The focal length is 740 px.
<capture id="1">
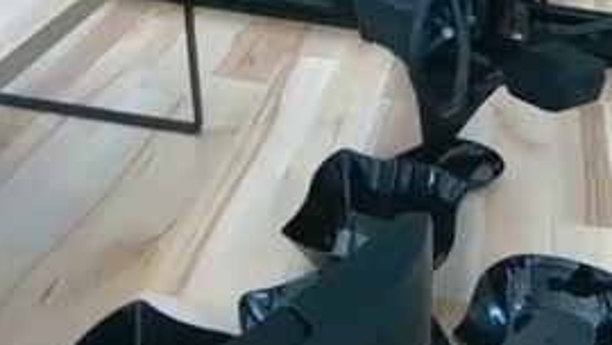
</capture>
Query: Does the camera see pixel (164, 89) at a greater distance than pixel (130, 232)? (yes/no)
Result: yes
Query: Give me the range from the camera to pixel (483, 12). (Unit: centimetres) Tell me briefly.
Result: Roughly 38.4 centimeters.
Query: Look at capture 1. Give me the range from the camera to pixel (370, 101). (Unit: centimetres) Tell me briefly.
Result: Its depth is about 55.5 centimeters.
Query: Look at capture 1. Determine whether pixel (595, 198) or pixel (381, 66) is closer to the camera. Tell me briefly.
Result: Closer: pixel (595, 198)
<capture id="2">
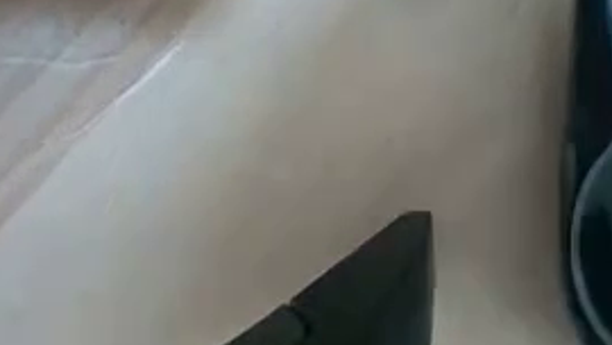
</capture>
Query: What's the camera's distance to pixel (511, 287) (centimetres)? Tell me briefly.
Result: About 10.4 centimeters.
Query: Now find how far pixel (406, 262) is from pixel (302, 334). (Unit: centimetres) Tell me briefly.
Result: Estimated: 2.1 centimeters.
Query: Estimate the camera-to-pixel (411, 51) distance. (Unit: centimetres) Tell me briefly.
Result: That's 10.1 centimeters.
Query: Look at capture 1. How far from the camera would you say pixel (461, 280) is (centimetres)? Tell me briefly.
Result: I'd say 41.2 centimeters.
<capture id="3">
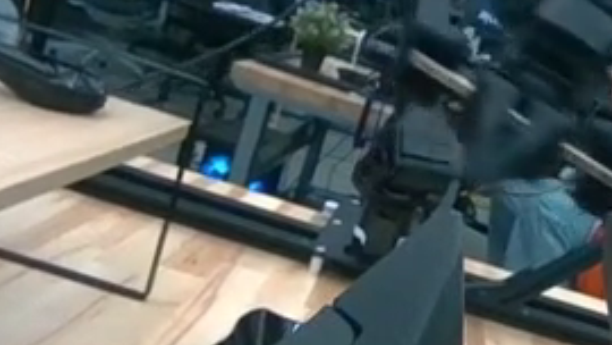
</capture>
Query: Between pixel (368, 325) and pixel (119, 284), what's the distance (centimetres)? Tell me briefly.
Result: Roughly 60.3 centimeters in a straight line.
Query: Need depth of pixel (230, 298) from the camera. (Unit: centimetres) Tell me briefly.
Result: Close to 67.4 centimeters.
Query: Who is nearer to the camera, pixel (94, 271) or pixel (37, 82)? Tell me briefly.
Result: Pixel (37, 82) is closer.
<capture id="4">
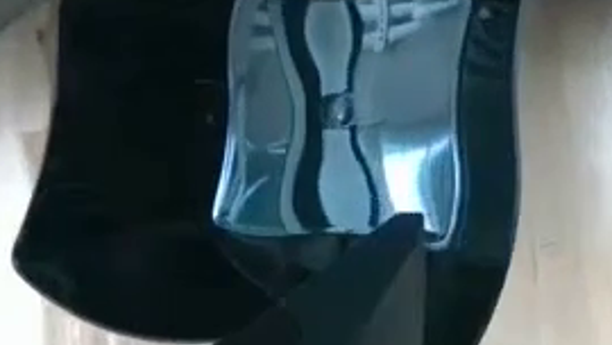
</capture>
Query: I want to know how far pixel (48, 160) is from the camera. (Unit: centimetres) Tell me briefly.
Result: About 14.8 centimeters from the camera.
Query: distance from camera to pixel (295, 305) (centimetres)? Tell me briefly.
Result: Maybe 7.7 centimeters.
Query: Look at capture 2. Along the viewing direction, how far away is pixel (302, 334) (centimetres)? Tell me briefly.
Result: It's roughly 7.1 centimeters from the lens.
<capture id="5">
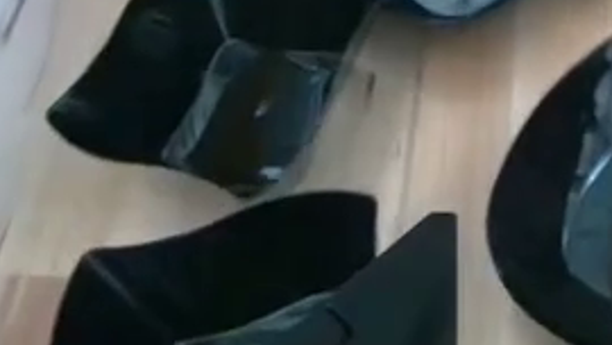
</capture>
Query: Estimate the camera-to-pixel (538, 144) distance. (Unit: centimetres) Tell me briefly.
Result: About 20.5 centimeters from the camera.
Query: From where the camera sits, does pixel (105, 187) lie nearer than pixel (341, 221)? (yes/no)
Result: no
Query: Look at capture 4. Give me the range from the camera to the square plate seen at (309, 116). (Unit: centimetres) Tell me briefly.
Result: Somewhere near 16.1 centimeters.
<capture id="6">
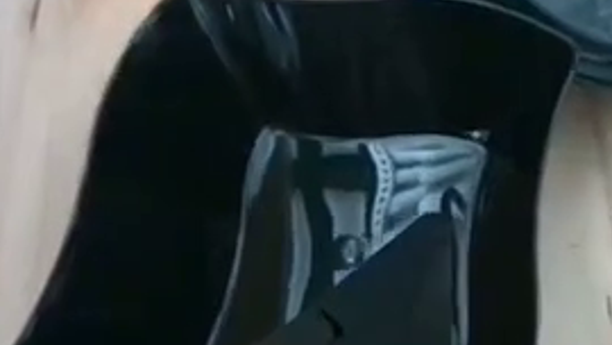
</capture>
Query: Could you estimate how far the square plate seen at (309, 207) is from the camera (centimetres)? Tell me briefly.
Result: I'd say 16.8 centimeters.
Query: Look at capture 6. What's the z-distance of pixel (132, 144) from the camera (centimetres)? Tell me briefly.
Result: Estimated at 15.4 centimeters.
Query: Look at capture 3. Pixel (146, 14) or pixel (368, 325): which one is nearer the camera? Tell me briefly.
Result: I'd say pixel (368, 325).
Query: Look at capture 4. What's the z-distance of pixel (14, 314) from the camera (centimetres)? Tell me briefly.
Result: Pixel (14, 314) sits about 19.3 centimeters away.
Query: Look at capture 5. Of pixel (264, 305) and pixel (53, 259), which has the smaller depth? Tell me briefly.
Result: It looks like pixel (264, 305) is nearer.
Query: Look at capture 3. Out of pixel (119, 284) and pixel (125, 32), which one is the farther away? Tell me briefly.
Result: Pixel (125, 32), it's more distant.
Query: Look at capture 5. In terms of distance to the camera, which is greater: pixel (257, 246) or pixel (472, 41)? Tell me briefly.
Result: I'd go with pixel (472, 41).
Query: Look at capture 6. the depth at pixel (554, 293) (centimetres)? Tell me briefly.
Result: The camera is 14.5 centimeters from pixel (554, 293).
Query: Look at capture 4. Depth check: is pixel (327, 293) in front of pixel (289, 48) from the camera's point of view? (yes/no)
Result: yes
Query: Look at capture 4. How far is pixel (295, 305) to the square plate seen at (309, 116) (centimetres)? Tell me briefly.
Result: Straight line: 8.7 centimeters.
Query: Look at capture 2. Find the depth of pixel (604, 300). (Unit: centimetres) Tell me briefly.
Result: Close to 10.2 centimeters.
